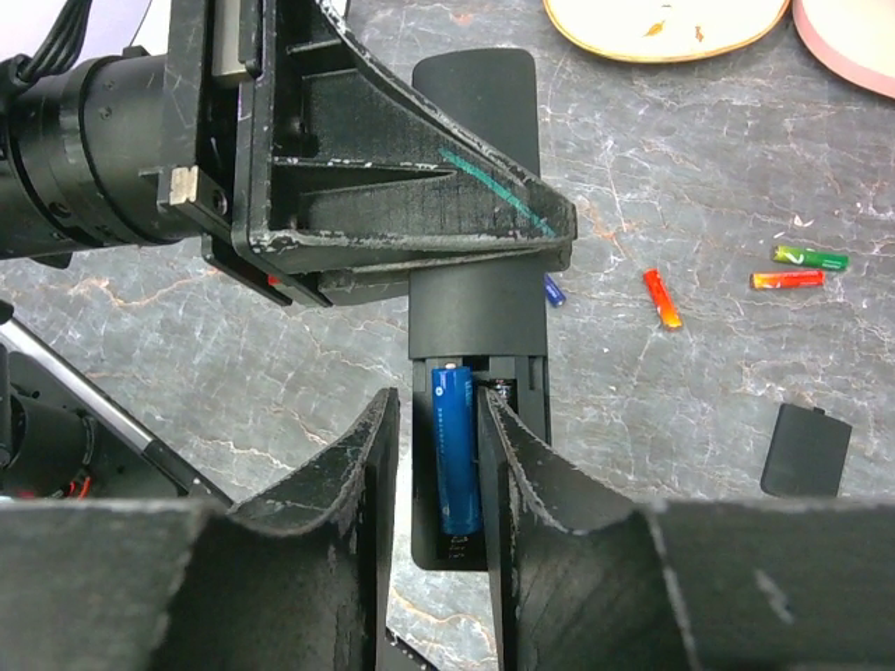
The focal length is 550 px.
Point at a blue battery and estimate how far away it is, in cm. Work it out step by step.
Location: (452, 383)
Endpoints: (451, 365), (461, 534)
Apparent size = √((461 − 451)² + (534 − 365)²) = 169 px
True size ≈ 4.2 cm
Depth = focal length × true size ÷ apparent size = 550 × 4.2 ÷ 169 = 13.7 cm
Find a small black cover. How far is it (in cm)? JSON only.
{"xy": [808, 443], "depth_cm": 32.0}
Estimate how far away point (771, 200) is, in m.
0.385
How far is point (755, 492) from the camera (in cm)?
31.9
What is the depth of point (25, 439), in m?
0.327
